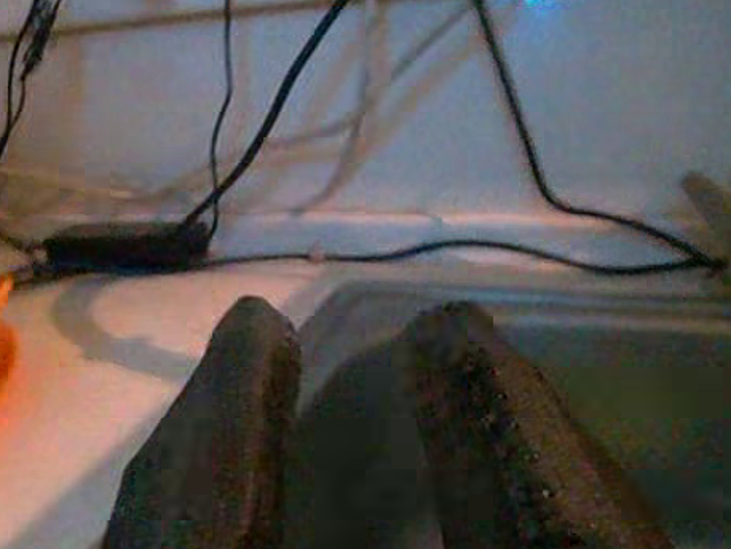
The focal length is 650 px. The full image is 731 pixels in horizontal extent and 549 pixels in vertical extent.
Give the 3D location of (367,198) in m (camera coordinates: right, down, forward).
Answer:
(0.001, -0.061, 0.511)

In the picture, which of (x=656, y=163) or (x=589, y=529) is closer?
(x=589, y=529)

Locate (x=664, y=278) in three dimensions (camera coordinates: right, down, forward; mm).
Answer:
(201, 3, 443)

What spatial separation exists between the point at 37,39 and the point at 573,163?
41.0 cm

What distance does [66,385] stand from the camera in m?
0.333

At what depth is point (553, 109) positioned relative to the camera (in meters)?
0.440

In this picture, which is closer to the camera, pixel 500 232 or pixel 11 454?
pixel 11 454

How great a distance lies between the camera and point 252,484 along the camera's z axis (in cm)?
6.1

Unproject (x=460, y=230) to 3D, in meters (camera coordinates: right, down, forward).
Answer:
(0.072, -0.034, 0.495)

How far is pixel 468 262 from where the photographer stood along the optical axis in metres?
0.491

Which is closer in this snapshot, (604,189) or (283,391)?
(283,391)

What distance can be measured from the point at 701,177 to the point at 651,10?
0.113m

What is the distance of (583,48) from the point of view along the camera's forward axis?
0.423 m

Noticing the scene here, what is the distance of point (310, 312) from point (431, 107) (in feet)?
0.572

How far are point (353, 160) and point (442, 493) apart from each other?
0.437m

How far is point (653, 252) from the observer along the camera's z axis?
0.454 metres

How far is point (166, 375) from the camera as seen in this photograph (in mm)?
339

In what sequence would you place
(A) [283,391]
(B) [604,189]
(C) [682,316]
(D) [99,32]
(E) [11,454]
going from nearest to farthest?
(A) [283,391]
(E) [11,454]
(C) [682,316]
(B) [604,189]
(D) [99,32]

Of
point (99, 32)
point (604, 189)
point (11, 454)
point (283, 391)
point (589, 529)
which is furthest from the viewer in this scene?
point (99, 32)

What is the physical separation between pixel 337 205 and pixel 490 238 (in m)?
0.125

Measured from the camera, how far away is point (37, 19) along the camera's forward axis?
490 millimetres

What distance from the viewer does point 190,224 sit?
50.6cm

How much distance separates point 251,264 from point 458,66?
0.727ft
